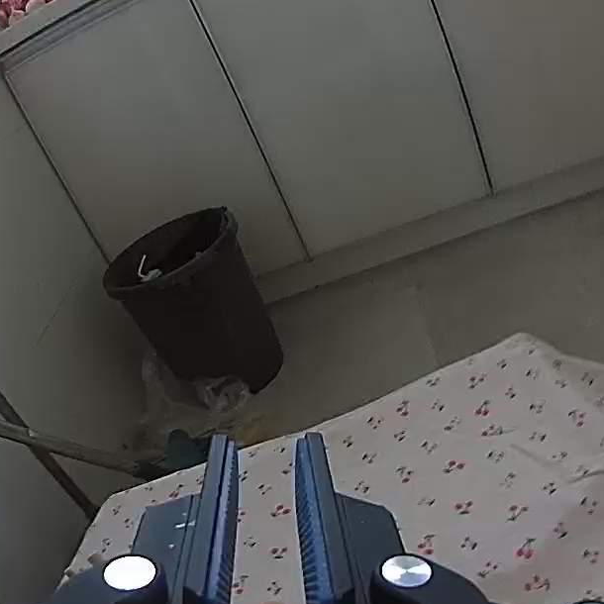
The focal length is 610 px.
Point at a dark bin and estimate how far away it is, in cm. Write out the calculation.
Location: (195, 301)
Opposite edges: (143, 331), (257, 289)
Size in the image = √((257 - 143)² + (331 - 289)²) = 121 px
True size ≈ 21.2 cm
Depth = focal length × true size / size in the image = 610 × 21.2 / 121 = 106.9 cm
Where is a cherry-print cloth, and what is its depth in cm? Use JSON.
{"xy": [548, 475], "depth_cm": 41.6}
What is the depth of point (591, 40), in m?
0.977
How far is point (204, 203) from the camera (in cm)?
120.0
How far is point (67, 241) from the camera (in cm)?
114.9
